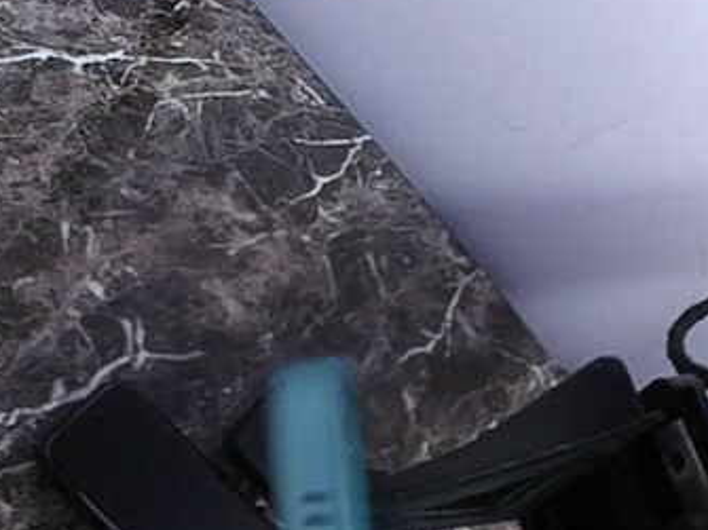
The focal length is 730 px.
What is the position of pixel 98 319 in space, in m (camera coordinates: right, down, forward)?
(-0.148, 0.031, 0.402)

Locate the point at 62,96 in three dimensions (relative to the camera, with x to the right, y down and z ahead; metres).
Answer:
(-0.209, -0.123, 0.486)

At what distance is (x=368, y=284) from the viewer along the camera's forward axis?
58.8cm

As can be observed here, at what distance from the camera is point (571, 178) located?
28.06 inches

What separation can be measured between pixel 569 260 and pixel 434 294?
18.4 centimetres

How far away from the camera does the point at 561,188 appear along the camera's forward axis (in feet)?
2.364

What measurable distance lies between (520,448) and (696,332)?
2.039ft

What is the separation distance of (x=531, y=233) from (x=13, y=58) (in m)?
0.525

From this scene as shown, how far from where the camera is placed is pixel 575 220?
722 mm

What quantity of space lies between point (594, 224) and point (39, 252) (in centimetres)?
53.2

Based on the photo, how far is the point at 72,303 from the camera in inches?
15.66

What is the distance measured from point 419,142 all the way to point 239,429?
0.462 meters

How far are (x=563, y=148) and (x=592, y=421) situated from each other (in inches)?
23.27

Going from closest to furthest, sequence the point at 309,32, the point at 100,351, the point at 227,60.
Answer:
1. the point at 100,351
2. the point at 227,60
3. the point at 309,32

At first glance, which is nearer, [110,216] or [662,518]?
[662,518]

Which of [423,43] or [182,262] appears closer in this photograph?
[182,262]

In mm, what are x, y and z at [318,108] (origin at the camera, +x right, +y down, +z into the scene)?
(-35, -153, 701)

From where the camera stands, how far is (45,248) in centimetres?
40.5

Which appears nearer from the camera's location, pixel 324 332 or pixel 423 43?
pixel 324 332

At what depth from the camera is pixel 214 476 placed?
0.375m

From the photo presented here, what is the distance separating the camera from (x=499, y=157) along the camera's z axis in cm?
74.5

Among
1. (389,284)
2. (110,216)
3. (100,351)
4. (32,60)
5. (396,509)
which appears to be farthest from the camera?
(389,284)

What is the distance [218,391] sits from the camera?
1.405ft
